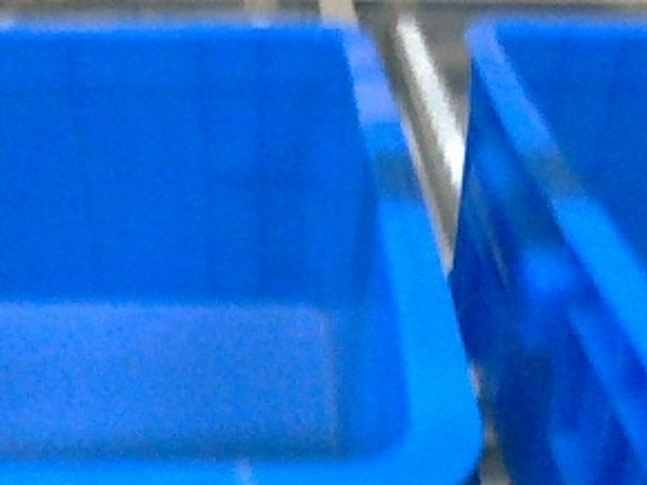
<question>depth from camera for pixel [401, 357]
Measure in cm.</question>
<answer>About 21.7 cm.</answer>
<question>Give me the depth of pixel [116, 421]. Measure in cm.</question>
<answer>Roughly 42.1 cm from the viewpoint.</answer>
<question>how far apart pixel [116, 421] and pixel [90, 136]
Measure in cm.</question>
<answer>Just about 13.9 cm.</answer>
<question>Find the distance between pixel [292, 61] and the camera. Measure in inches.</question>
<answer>It's about 17.1 in away.</answer>
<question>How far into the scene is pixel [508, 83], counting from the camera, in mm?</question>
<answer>381 mm, roughly.</answer>
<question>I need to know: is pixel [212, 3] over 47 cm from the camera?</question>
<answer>yes</answer>
